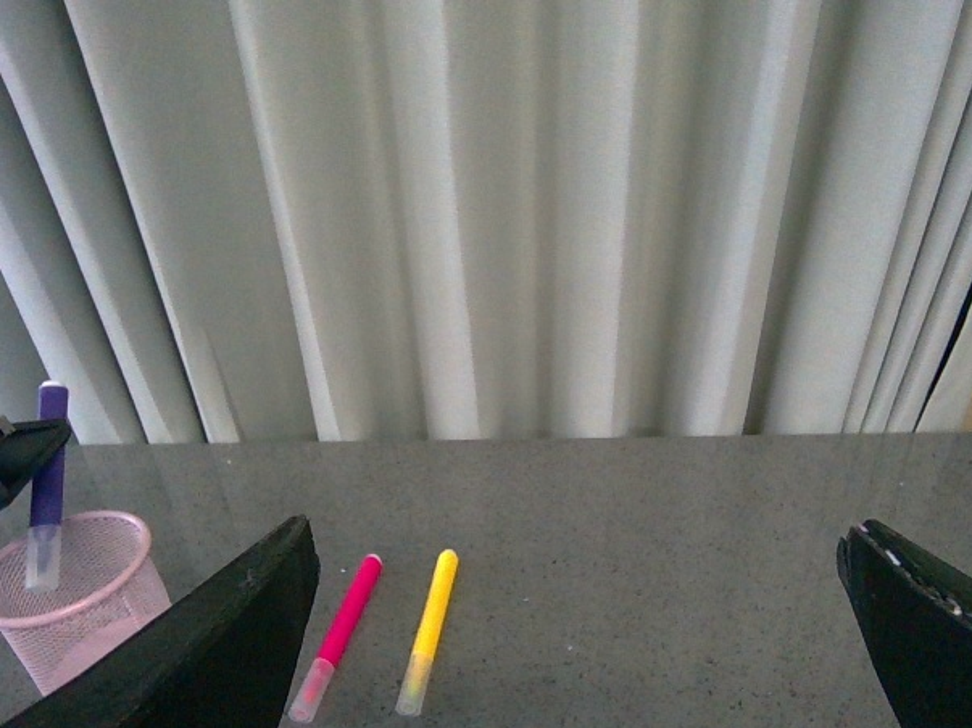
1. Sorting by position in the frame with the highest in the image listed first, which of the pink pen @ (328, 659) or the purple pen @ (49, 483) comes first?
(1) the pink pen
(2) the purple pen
(2) the purple pen
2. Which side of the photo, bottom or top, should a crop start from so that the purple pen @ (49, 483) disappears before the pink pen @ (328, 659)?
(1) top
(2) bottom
(1) top
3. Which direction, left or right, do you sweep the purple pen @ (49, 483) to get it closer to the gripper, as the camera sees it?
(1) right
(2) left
(1) right
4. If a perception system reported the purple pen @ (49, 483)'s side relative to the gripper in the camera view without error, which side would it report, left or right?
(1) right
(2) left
(2) left
